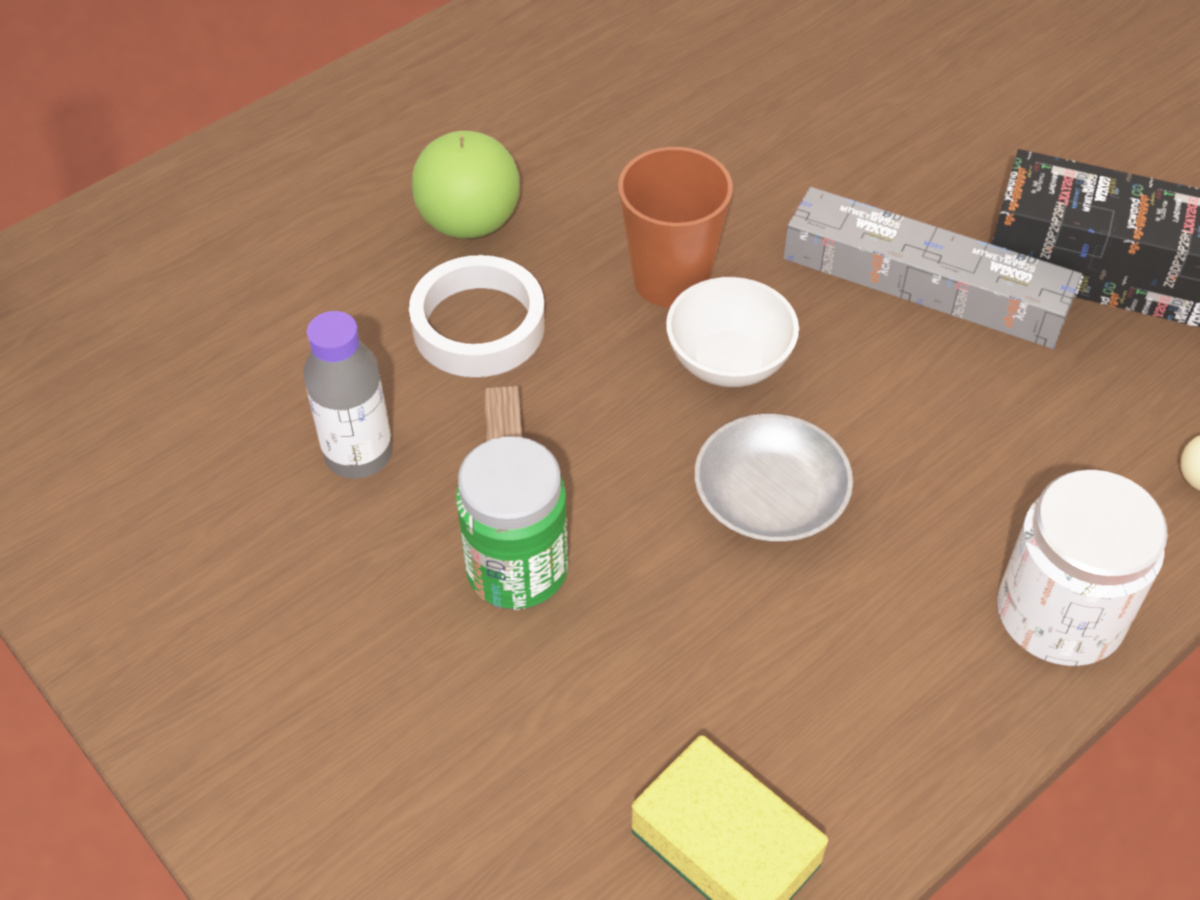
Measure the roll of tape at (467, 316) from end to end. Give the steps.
Physical size ≈ 9.4 cm
Opposite edges: (410, 316), (543, 316)
Size in pixels = 543 − 410 = 133 px
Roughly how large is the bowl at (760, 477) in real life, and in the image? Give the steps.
Physical size ≈ 10.2 cm
Opposite edges: (695, 477), (851, 477)
Size in pixels = 851 − 695 = 156 px
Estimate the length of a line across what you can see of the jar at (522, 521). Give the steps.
Physical size ≈ 6.3 cm
Opposite edges: (460, 528), (565, 517)
Size in pixels = √((565 − 460)² + (528 − 517)²) = 106 px
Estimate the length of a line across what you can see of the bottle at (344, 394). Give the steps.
Physical size ≈ 4.5 cm
Opposite edges: (310, 402), (381, 386)
Size in pixels = √((381 − 310)² + (402 − 386)²) = 73 px
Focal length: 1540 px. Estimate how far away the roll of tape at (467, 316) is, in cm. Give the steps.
Distance = focal length × physical size / size in pixels = 1540 × 9.4 / 133 = 108.8 cm
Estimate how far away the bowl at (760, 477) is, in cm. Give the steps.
Distance = focal length × physical size / size in pixels = 1540 × 10.2 / 156 = 100.7 cm
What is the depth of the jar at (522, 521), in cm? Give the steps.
Distance = focal length × physical size / size in pixels = 1540 × 6.3 / 106 = 91.5 cm
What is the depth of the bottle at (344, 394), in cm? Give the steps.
Distance = focal length × physical size / size in pixels = 1540 × 4.5 / 73 = 94.9 cm
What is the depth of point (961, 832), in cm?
88.1
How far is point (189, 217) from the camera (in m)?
1.184
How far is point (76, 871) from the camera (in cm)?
183.6
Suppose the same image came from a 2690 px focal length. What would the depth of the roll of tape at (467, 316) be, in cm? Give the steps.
Distance = focal length × physical size / size in pixels = 2690 × 9.4 / 133 = 190.1 cm
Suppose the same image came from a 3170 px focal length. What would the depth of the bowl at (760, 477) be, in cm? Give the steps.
Distance = focal length × physical size / size in pixels = 3170 × 10.2 / 156 = 207.3 cm
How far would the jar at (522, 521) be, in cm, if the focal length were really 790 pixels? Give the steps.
Distance = focal length × physical size / size in pixels = 790 × 6.3 / 106 = 47.0 cm
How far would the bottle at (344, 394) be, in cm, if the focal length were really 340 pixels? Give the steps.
Distance = focal length × physical size / size in pixels = 340 × 4.5 / 73 = 21.0 cm
